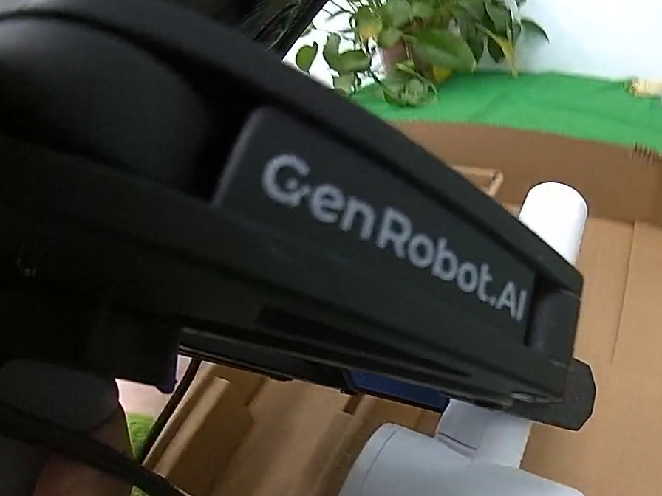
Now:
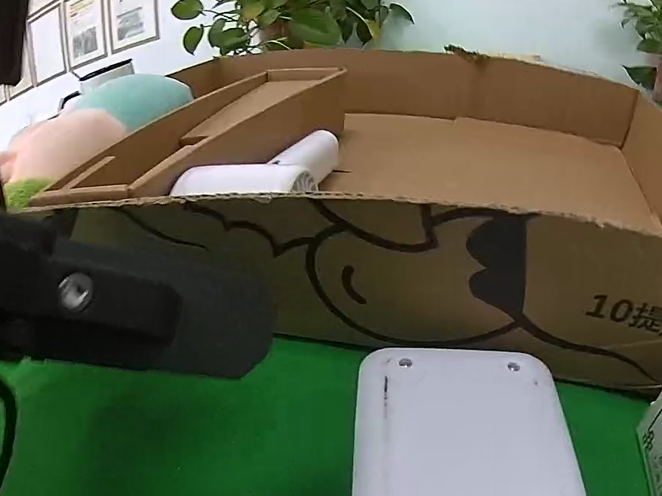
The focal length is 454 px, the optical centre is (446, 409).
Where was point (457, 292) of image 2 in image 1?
out of view
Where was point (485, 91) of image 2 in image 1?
out of view
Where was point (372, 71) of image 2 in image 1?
[542, 159]
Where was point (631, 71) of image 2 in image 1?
out of view
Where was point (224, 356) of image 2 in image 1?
moved
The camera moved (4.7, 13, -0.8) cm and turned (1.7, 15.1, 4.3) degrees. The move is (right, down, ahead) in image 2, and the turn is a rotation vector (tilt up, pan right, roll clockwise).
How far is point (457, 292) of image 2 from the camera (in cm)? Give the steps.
Same point in image 1: out of view, so can't triangulate
Depth by eye ≈ 14.2 cm
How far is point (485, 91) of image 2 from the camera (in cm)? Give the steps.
Same point in image 1: out of view, so can't triangulate
Depth by eye ≈ 35.1 cm
